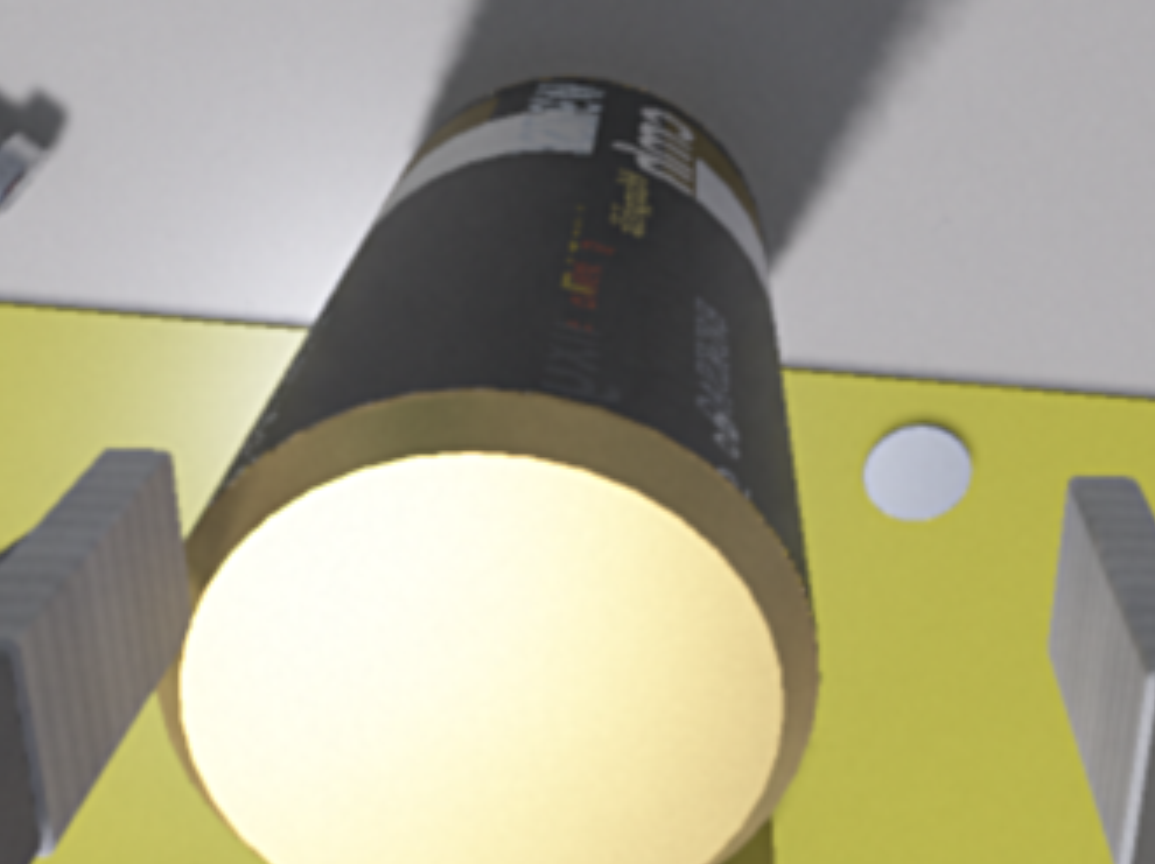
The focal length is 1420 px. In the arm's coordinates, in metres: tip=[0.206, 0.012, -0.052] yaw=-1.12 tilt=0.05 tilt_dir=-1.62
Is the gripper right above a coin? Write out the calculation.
Coin: at (918, 470)
Spot straight below the gripper: (624, 529)
Offset right in the picture ≈ 0.050 m
Offset up in the picture ≈ -0.064 m (as if seen from straight overhead; perspective puts the point's pixel above the landing spot)
Picture right, in the arm's axes = (cos(yaw), sin(yaw)) = (cos(-1.12), sin(-1.12)) = (0.436, -0.900)
Picture up, in the arm's axes = (-sin(yaw), cos(yaw)) = (0.900, 0.436)
Move = offset right * picture right + offset up * picture up = 0.050 * (0.436, -0.900) + (-0.064) * (0.900, 0.436) = (-0.036, -0.073) m
New position = tip + move = (0.206, 0.012) + (-0.036, -0.073) = (0.170, -0.061) m
Length of the move = sqrt((-0.036)^2 + (-0.073)^2) = 0.081 m
Lined up (within 0.02 m)? 0.081 >= 0.02, so no
